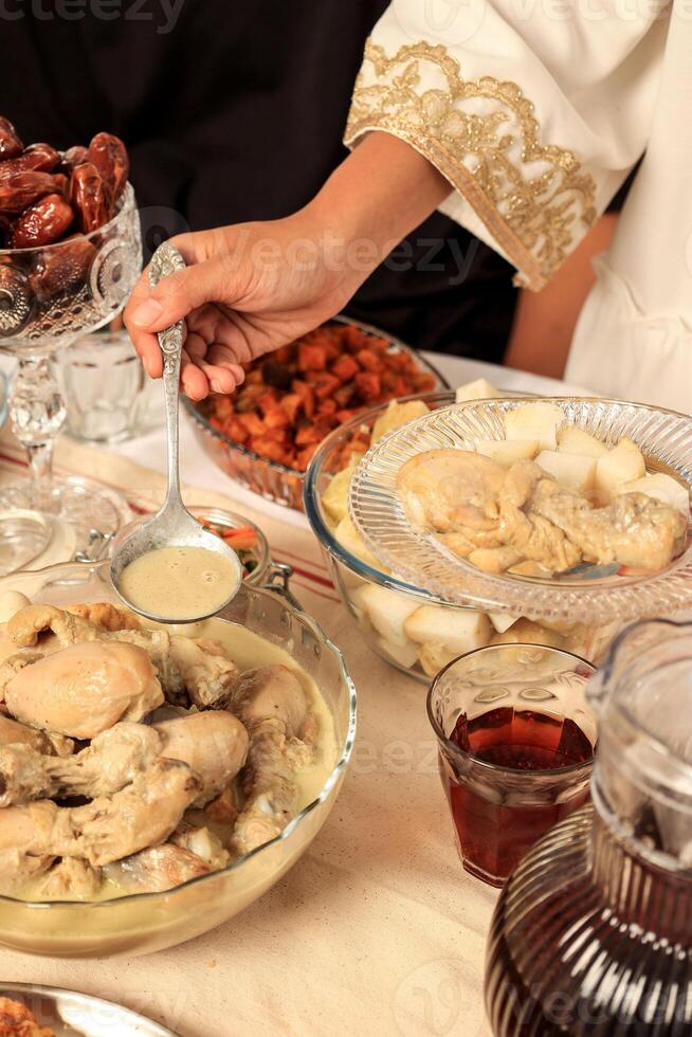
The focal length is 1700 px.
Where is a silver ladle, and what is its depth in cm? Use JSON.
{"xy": [174, 505], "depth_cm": 89.6}
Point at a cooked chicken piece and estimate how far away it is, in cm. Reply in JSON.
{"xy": [532, 515], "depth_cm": 78.0}
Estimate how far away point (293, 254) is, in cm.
103.5
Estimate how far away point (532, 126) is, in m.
1.072
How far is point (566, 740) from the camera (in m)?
0.806
